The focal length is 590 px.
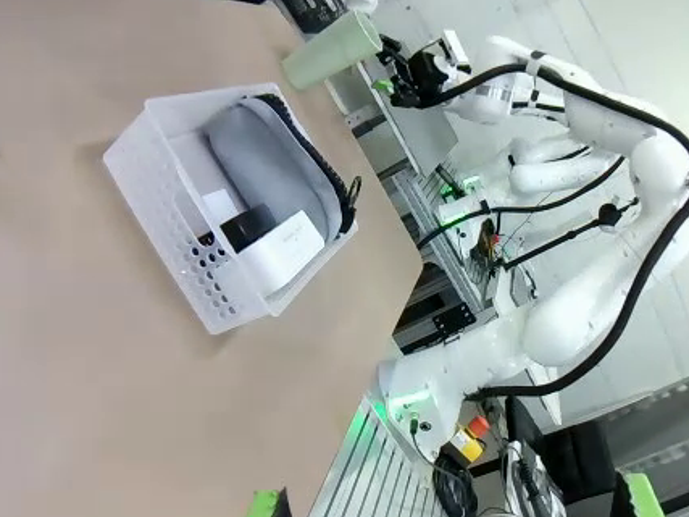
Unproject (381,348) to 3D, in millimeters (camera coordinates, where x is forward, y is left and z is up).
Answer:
(822, -52, -126)

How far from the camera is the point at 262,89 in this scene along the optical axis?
2.243 ft

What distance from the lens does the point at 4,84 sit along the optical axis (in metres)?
0.418

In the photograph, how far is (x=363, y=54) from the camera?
0.937 meters

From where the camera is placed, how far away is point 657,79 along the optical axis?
2.505 meters

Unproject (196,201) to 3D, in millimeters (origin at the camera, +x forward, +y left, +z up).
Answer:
(465, 120, 47)

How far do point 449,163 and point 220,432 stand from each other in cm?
254.7

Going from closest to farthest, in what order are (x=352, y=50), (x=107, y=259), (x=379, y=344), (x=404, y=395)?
(x=107, y=259), (x=379, y=344), (x=352, y=50), (x=404, y=395)

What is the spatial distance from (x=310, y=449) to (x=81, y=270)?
11.32 inches

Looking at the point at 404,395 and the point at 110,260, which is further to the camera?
the point at 404,395

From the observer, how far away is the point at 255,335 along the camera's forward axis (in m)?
0.583

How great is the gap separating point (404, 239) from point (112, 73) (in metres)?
0.693

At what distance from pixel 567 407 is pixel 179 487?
10.935 feet

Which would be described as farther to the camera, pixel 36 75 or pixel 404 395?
pixel 404 395

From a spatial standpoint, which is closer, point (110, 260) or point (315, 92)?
point (110, 260)

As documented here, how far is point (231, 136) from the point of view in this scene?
64.0 centimetres

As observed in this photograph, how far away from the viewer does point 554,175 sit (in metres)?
2.251

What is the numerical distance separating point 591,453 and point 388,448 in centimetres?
202.7

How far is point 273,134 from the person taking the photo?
2.089 ft

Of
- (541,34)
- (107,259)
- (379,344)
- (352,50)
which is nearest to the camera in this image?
(107,259)

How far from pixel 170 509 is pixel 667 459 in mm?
3002

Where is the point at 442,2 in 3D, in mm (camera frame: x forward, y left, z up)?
(2783, -471, 1314)

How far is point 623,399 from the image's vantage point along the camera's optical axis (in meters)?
3.153
